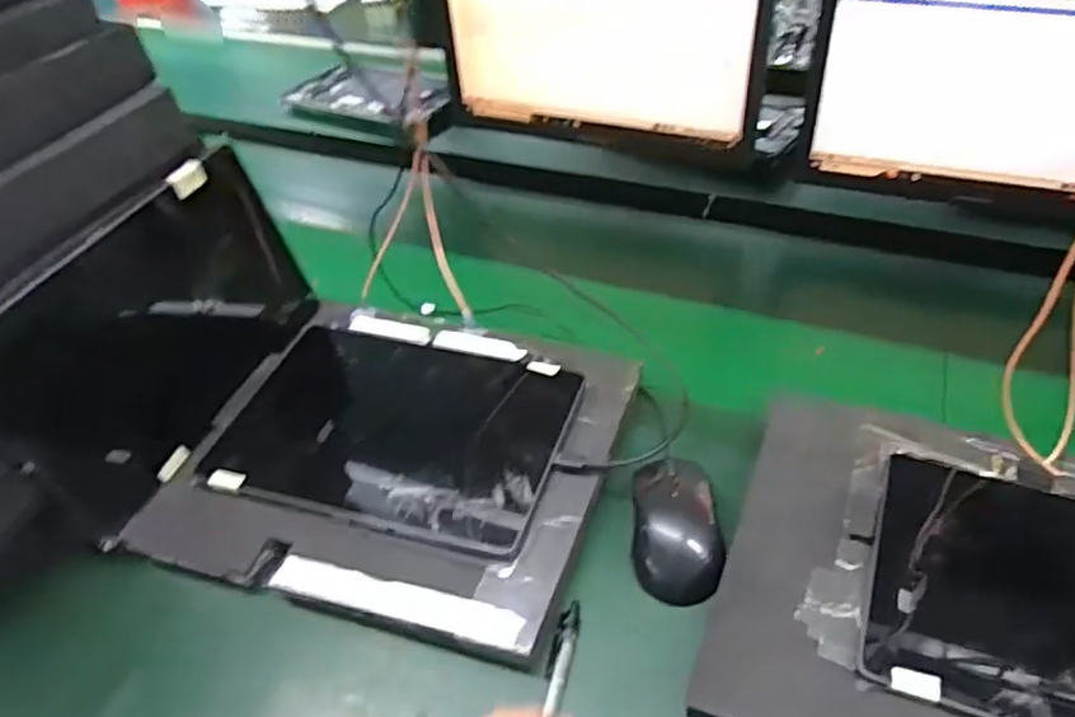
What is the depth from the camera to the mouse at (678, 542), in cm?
50.8
